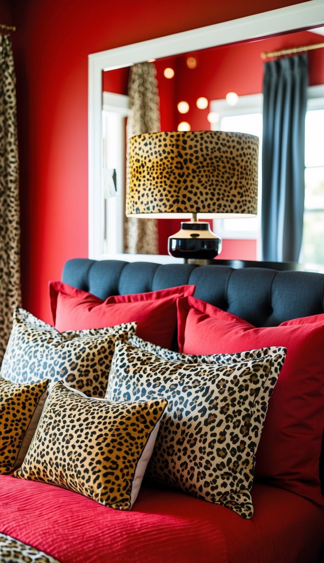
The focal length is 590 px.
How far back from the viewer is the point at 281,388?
1577 mm

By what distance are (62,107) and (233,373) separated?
7.85 feet

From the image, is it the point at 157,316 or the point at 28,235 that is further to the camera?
the point at 28,235

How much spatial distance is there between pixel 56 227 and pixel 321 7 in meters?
1.90

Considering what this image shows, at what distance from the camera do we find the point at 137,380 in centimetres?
162

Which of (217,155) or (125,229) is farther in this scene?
(125,229)

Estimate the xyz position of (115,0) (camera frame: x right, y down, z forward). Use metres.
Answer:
(-0.24, -1.45, 3.06)

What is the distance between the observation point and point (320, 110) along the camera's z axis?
2229mm

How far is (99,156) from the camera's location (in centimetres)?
315

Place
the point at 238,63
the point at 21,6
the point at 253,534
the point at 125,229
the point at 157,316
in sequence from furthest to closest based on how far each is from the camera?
1. the point at 21,6
2. the point at 125,229
3. the point at 238,63
4. the point at 157,316
5. the point at 253,534

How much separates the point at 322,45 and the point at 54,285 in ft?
4.60

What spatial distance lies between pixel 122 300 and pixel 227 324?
542mm

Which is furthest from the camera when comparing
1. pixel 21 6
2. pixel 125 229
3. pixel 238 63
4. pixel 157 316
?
pixel 21 6

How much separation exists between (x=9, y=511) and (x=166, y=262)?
1.67 m

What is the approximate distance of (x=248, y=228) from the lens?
2.48 m

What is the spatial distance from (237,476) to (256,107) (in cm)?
154

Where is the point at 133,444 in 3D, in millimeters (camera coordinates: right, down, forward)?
(-68, 393, 1431)

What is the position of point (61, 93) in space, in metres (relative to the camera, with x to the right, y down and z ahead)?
(-0.57, -1.07, 3.40)

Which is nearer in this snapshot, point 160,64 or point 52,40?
point 160,64

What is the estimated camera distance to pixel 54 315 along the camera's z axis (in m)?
2.44

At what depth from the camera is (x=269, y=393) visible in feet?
4.91

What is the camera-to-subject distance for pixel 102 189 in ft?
10.3

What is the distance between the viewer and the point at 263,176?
7.90 ft
